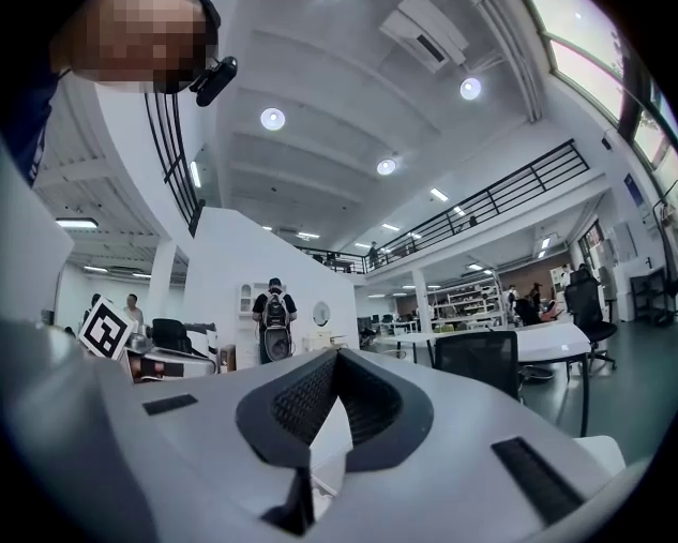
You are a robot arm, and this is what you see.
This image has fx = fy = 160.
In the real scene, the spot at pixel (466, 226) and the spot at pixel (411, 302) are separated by 3.52 meters, point to point.
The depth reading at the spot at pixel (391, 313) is 6.50 meters.
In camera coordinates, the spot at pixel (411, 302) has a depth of 5.99 meters.
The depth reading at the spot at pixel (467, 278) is 4.35 meters.
